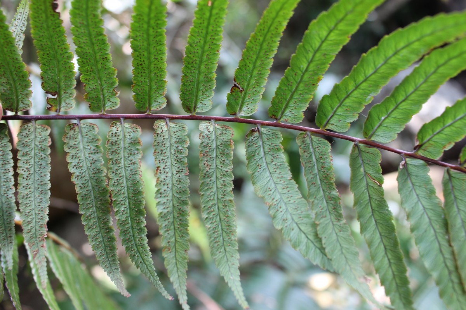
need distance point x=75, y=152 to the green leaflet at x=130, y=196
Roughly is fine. 3 centimetres
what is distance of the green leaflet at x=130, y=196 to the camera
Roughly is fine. 18 centimetres
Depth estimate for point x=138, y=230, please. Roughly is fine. 18 centimetres
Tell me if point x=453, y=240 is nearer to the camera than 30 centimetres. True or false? True
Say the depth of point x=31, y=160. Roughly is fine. 18 centimetres
